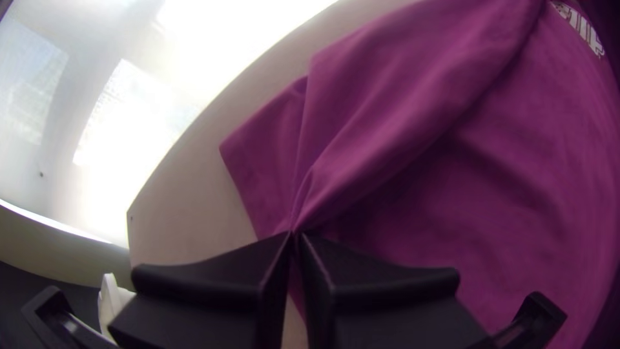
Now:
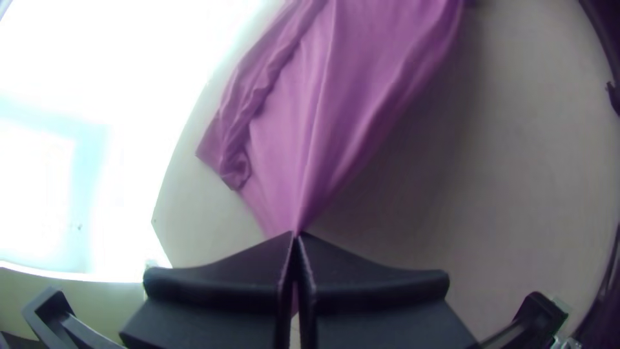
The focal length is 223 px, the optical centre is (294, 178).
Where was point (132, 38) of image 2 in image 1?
out of view
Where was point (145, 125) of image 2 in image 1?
[161, 63]
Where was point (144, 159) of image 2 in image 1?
[145, 113]
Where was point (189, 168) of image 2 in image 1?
[202, 190]
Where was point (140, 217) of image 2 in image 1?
[121, 182]
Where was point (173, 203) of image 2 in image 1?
[159, 224]
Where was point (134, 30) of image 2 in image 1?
out of view
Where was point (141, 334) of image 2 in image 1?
on the gripper
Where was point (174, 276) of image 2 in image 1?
on the gripper
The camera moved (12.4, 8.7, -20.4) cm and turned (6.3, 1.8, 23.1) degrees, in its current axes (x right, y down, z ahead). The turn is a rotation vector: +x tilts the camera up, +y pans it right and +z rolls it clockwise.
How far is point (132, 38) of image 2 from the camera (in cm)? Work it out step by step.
In image 1: out of view, so can't triangulate
Depth ≈ 35.1 cm
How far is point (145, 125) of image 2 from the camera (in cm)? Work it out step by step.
In image 1: (161, 63)
Lens distortion: too large to triangulate
Depth ≈ 49.0 cm
